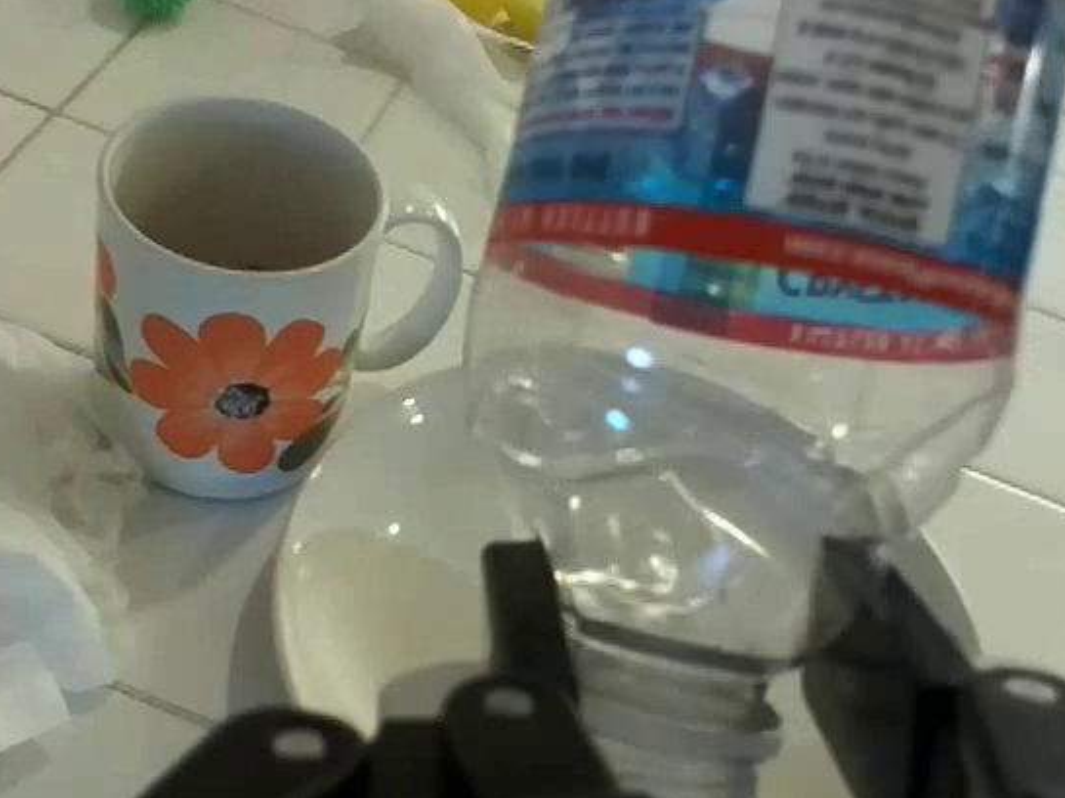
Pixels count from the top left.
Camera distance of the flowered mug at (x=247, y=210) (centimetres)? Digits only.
44
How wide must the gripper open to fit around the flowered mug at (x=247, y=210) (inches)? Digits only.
4
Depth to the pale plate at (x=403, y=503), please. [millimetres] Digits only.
454
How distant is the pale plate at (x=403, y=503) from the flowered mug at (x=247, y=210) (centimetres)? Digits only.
10
